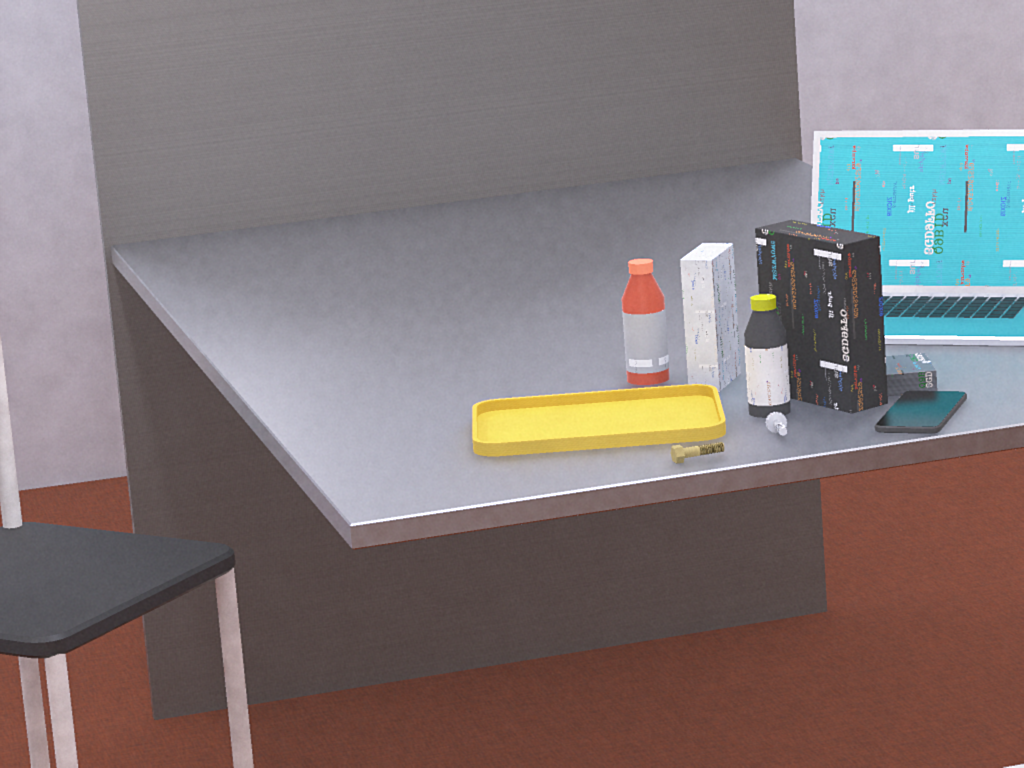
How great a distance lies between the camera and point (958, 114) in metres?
7.262

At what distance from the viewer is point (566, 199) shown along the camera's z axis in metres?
5.460

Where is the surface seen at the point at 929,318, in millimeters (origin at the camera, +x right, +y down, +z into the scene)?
(540, -85, 4469)

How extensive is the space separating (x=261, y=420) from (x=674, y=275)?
836 millimetres

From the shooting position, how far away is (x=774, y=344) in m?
4.081

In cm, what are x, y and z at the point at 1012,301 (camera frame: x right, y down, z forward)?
(65.5, -10.8, 452.1)

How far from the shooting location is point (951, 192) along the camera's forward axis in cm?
460.7

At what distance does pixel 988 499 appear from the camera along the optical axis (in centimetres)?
640.7

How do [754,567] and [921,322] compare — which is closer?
[921,322]

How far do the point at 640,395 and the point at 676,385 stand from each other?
0.150 feet

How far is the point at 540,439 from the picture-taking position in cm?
402.3

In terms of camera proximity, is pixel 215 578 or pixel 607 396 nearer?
pixel 607 396

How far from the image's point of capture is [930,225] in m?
4.614

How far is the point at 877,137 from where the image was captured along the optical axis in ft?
15.250

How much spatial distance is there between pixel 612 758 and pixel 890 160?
1.118 meters

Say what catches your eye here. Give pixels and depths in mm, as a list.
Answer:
- box [827,311]: 4088 mm
- bolt [776,423]: 4015 mm

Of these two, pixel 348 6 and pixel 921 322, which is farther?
pixel 348 6

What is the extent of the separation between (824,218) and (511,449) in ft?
2.706
